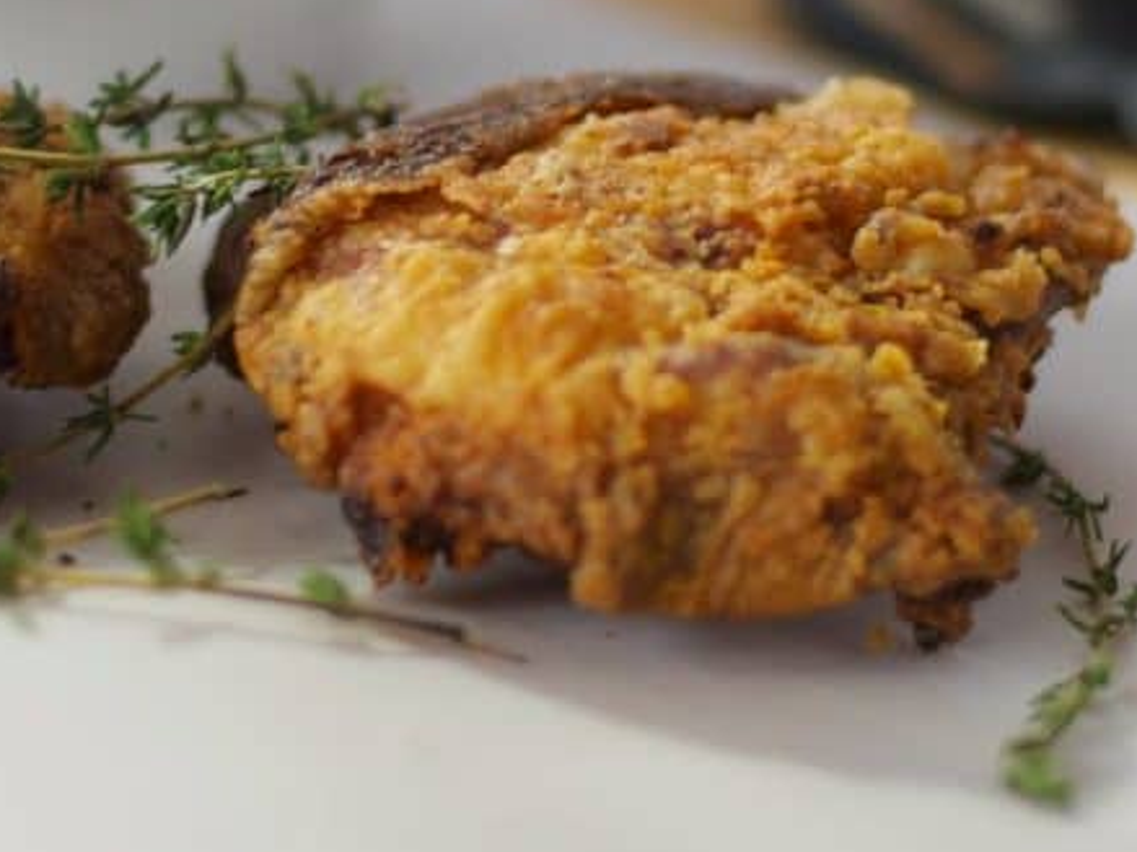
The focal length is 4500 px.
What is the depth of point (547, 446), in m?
0.41
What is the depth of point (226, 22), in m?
0.57
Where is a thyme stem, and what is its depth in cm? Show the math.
Position in the image: (1081, 612)
Endpoints: (1058, 806), (1078, 488)
Size in the image = √((1078 − 1058)² + (806 − 488)²) = 319 px
Actual size ≈ 3.1 cm
Depth = focal length × actual size / size in the image = 4500 × 3.1 / 319 = 43.7 cm
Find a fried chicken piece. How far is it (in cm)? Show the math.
Position in the image: (672, 340)
Endpoints: (234, 325), (1037, 348)
Size in the image = √((1037 − 234)² + (348 − 325)²) = 803 px
Actual size ≈ 7.6 cm
Depth = focal length × actual size / size in the image = 4500 × 7.6 / 803 = 42.6 cm
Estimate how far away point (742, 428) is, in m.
0.41
